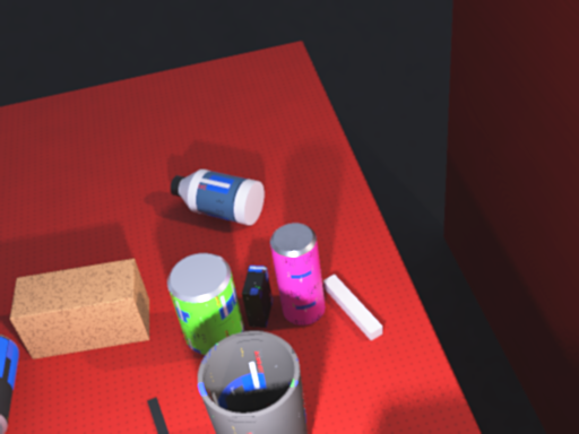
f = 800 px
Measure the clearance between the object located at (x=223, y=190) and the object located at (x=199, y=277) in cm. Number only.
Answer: 13
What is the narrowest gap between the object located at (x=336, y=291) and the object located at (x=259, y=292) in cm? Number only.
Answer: 7
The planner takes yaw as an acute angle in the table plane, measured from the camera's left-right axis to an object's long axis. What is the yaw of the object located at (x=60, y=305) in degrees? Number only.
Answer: 7
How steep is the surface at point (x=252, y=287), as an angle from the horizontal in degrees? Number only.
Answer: 1
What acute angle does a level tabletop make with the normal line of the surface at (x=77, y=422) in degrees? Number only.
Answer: 90
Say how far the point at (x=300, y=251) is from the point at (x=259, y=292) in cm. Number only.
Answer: 9
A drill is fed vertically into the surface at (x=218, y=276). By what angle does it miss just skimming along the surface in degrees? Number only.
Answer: 89
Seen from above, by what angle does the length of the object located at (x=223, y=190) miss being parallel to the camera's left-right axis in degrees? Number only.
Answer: 24
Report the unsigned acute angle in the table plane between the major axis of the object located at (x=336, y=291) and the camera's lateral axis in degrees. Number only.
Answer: 58
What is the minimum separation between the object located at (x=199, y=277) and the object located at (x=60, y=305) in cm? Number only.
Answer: 5
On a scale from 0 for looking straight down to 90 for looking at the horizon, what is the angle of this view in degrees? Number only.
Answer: 46
